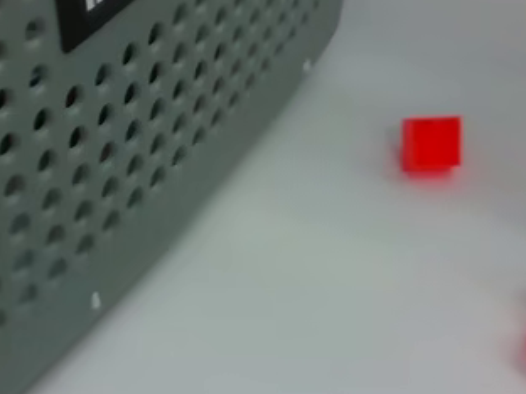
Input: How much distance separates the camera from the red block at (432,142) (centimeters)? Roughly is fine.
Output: 32 cm
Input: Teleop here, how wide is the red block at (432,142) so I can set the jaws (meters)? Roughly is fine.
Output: 0.02 m
